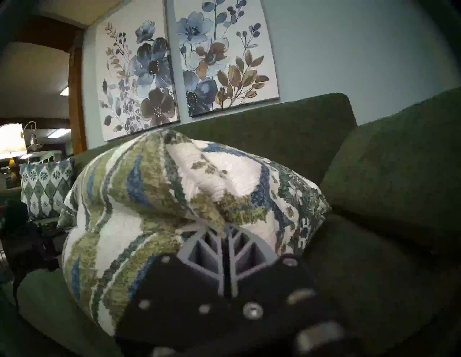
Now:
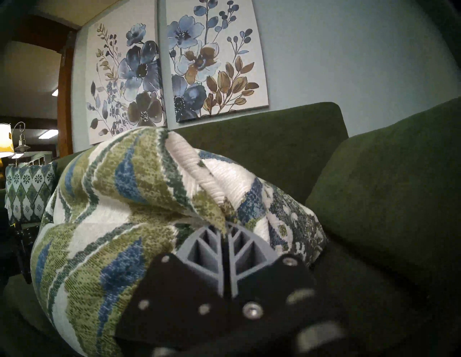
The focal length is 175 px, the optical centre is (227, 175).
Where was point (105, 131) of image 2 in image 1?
[119, 127]
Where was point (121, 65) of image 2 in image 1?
[132, 62]
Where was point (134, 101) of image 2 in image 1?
[147, 97]
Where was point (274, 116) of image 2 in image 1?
[285, 108]
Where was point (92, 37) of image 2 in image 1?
[100, 35]
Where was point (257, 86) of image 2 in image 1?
[267, 78]
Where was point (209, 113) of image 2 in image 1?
[221, 106]
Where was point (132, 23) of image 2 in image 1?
[140, 20]
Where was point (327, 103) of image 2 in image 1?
[336, 94]
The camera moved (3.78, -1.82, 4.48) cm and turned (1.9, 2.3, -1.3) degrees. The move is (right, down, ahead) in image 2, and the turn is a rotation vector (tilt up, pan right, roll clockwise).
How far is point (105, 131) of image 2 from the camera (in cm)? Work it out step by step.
In image 1: (119, 127)
Lens distortion: too large to triangulate
Estimated depth ~ 133.1 cm
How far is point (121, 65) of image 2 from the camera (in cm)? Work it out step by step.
In image 1: (132, 62)
Lens distortion: too large to triangulate
Estimated depth ~ 121.5 cm
